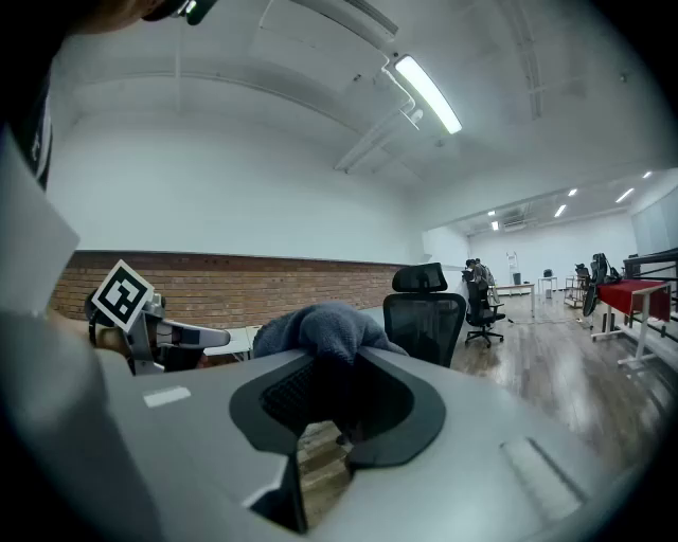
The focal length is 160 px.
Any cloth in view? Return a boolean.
True
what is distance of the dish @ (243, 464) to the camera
Dish not found.
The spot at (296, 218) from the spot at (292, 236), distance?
0.22 metres.
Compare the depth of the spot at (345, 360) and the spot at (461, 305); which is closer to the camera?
The spot at (345, 360).
